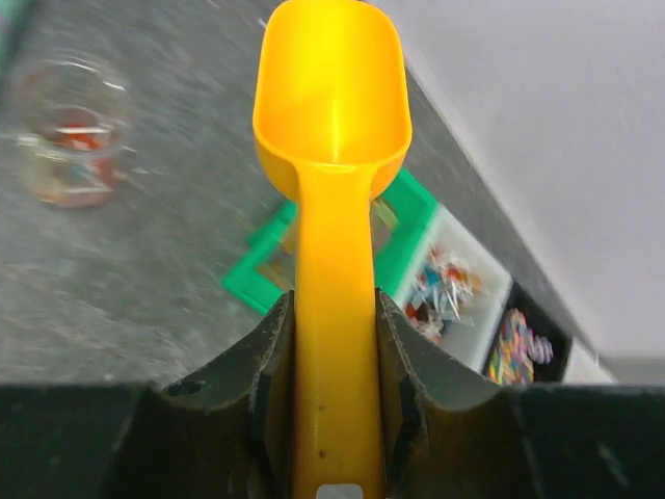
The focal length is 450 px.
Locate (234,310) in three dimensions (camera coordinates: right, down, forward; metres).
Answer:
(-0.085, 0.053, 0.394)

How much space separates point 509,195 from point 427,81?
0.632 feet

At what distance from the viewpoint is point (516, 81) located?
523 mm

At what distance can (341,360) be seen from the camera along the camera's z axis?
11.5 cm

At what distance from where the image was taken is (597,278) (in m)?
0.611

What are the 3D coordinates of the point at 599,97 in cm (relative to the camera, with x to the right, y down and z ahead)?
(29.0, -16.5, 47.9)

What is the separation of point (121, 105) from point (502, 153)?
45.5 centimetres

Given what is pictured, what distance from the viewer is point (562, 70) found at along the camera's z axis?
0.486 m

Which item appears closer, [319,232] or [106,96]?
[319,232]

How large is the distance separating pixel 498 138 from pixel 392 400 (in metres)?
0.558

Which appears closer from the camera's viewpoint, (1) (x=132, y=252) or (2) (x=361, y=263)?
(2) (x=361, y=263)

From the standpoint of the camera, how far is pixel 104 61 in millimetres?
377

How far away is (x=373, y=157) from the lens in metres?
0.178

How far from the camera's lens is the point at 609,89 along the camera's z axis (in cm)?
46.8

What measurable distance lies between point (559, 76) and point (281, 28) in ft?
1.357

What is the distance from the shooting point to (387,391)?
0.337 feet

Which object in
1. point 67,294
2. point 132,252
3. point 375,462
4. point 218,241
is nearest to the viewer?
point 375,462
